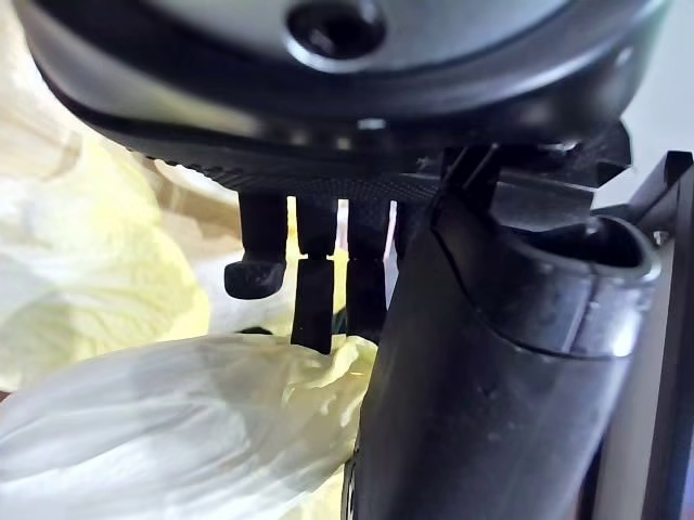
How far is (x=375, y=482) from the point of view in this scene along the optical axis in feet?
0.211

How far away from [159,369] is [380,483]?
0.226 feet

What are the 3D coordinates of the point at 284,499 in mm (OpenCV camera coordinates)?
(-19, 57, 83)

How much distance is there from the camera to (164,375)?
0.299 feet

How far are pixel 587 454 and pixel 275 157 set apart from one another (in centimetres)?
6.3

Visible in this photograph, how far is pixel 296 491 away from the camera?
0.083 meters

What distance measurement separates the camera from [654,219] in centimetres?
29.1

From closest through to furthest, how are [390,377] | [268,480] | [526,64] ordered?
[526,64] < [390,377] < [268,480]

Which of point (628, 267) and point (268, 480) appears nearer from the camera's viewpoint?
point (628, 267)

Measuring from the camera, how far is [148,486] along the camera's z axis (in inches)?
3.16

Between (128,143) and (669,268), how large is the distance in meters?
0.354

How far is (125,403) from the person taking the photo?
0.281ft

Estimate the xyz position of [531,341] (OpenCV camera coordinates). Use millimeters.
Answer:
(21, 8, 39)

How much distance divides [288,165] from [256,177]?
0.049ft

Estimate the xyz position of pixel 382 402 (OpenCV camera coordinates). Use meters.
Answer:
(0.004, 0.024, 0.063)

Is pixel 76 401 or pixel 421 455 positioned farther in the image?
pixel 76 401

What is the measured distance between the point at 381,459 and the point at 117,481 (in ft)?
0.225

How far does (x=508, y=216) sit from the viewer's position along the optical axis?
4.8 cm

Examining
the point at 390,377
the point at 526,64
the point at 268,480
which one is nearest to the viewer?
the point at 526,64

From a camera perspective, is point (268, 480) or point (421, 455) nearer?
point (421, 455)

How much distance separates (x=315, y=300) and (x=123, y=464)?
81 mm

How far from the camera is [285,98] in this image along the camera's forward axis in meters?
0.041

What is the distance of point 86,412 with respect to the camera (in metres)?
0.083
